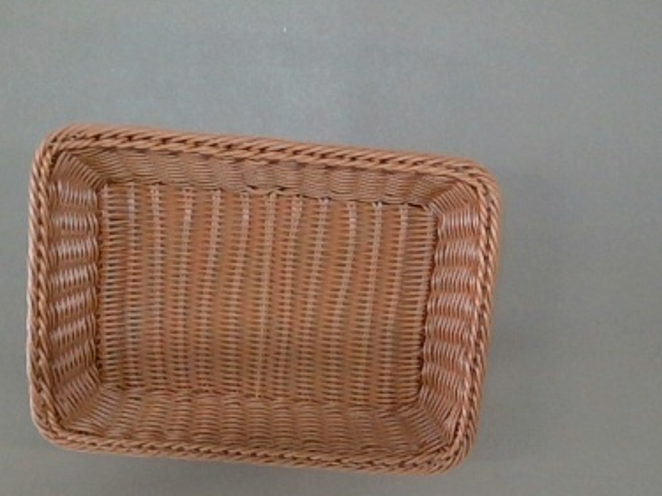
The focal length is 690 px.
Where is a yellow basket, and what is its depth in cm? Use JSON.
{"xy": [248, 299], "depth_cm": 56.7}
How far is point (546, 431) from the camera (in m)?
0.595
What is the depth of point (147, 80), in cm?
53.8
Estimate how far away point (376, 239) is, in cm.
56.2
